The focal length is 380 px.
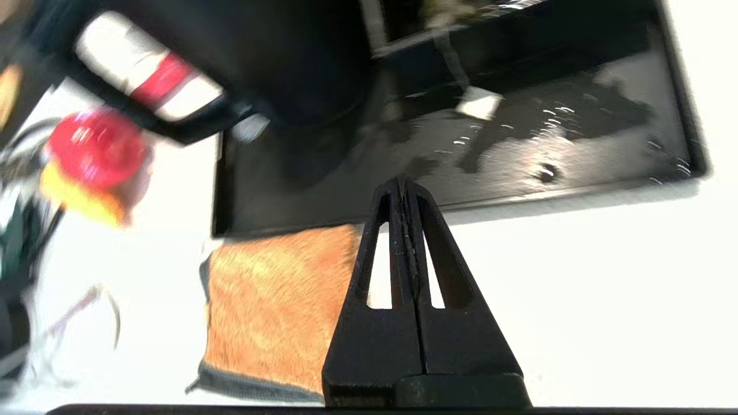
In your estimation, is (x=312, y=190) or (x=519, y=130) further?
(x=312, y=190)

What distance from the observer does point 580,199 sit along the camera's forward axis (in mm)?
243

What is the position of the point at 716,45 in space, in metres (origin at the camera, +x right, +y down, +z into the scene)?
(0.209, -0.101, 0.225)

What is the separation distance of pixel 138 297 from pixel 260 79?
11.56 inches

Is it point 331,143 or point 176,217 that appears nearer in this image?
point 331,143

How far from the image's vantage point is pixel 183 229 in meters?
0.392

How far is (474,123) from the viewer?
10.81 inches

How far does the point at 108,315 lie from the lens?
41.9 centimetres

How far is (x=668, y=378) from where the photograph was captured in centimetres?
21.0

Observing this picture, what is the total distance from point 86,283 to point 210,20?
0.393m

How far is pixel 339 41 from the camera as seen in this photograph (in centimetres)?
27.2

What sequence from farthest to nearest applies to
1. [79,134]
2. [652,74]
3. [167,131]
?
[79,134]
[167,131]
[652,74]

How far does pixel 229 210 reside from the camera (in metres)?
0.368

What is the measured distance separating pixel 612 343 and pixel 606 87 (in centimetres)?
16.0

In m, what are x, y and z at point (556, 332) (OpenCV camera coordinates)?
(0.118, 0.076, 0.237)

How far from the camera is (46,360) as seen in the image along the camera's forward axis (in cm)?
45.0

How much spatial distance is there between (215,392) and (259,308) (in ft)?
0.292

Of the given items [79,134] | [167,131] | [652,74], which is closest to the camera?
[652,74]

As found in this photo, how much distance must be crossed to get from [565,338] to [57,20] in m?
0.336

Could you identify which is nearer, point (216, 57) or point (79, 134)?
point (216, 57)

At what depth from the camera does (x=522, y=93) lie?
26.3cm

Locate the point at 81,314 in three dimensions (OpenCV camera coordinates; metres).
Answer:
(-0.338, 0.119, 0.437)
